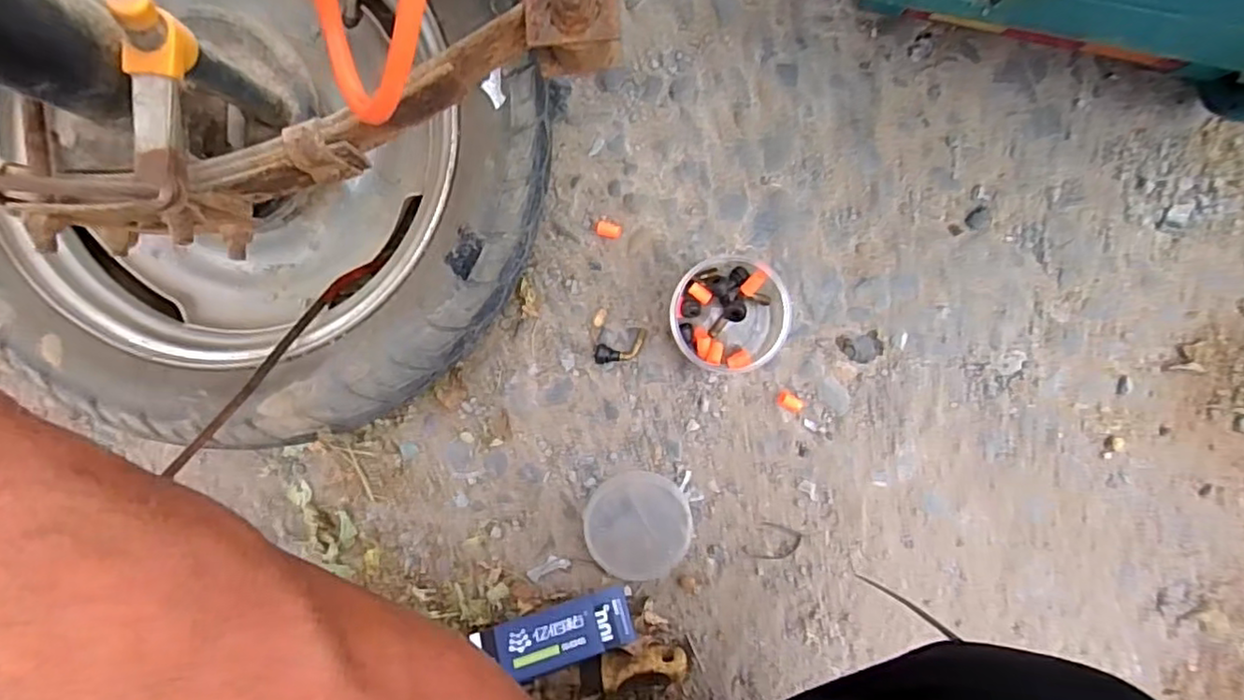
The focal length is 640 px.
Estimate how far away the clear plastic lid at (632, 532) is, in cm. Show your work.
Edges: (583, 525), (693, 525)
Physical span: about 8.4 cm
Span in pixels = 693 - 583 = 110 px
Depth = focal length * physical span / span in pixels = 640 * 8.4 / 110 = 48.9 cm
